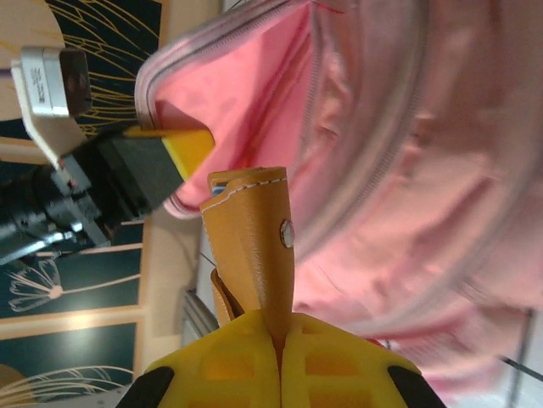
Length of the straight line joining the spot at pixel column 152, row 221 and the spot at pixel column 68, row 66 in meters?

0.573

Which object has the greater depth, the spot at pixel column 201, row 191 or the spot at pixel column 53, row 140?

spot at pixel column 201, row 191

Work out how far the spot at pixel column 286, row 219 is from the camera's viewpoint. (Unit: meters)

0.078

